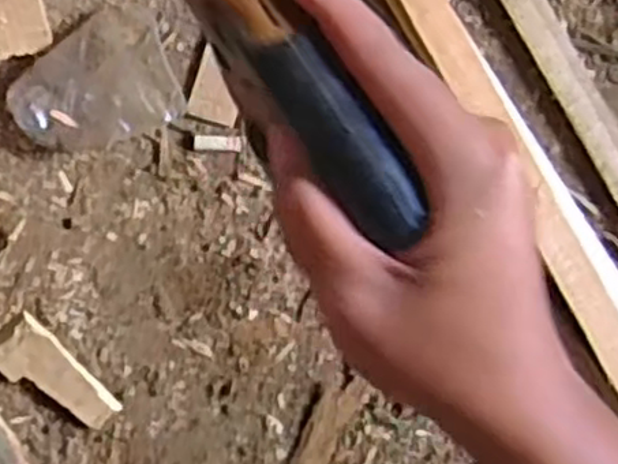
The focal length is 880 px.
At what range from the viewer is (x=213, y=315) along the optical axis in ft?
1.888

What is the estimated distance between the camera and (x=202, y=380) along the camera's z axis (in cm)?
57.7

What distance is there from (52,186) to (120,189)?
0.136 feet

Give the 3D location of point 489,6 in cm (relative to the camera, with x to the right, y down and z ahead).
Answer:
(11.8, -14.8, 56.3)

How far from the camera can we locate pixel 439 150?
269mm

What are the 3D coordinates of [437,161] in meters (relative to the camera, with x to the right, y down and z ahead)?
(0.039, -0.022, 0.270)

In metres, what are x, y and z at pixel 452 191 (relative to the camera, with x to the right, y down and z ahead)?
(0.044, -0.013, 0.268)

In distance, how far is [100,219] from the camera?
1.860ft

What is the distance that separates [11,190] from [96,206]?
0.052 meters

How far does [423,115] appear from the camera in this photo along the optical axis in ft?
0.891

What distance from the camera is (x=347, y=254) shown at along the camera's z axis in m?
0.276

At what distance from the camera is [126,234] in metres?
0.570

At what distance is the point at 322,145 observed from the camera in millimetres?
280

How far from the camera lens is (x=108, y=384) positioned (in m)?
0.574
